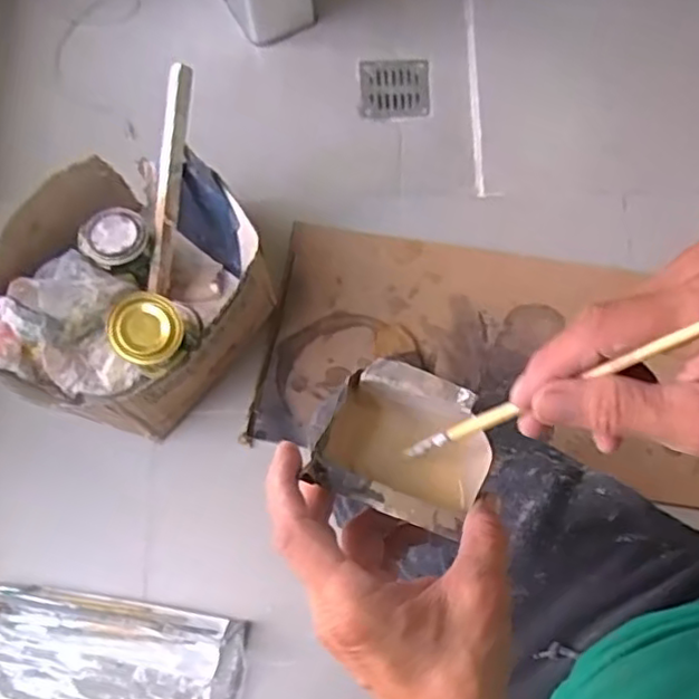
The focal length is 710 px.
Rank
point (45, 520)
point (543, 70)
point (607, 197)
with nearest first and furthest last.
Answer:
point (45, 520)
point (607, 197)
point (543, 70)

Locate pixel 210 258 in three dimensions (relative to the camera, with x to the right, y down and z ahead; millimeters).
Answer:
(-171, -105, 980)

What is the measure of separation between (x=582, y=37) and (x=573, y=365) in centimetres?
100.3

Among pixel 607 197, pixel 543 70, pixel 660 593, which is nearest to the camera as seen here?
pixel 660 593

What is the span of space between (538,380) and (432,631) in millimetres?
109

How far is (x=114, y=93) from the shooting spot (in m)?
1.142

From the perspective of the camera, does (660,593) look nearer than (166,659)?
Yes

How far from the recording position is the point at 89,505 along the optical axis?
0.906 m

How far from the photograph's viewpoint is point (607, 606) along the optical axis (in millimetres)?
468

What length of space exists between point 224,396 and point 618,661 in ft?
2.028

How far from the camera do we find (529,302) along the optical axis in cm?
93.1

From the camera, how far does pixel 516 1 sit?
44.86 inches

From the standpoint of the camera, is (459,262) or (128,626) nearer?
(128,626)

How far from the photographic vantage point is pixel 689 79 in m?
1.069

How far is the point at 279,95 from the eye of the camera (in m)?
1.124

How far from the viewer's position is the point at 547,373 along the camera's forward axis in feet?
0.868

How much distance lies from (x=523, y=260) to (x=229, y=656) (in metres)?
0.614

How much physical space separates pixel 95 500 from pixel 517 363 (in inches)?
21.80

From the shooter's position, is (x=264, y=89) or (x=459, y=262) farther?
(x=264, y=89)

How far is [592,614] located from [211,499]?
506 mm

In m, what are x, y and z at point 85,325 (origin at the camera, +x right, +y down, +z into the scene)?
(-0.284, -0.016, 0.844)

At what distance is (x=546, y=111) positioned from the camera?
1050 millimetres

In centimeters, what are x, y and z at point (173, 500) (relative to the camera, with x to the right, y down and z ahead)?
(-20.7, 18.7, 86.0)
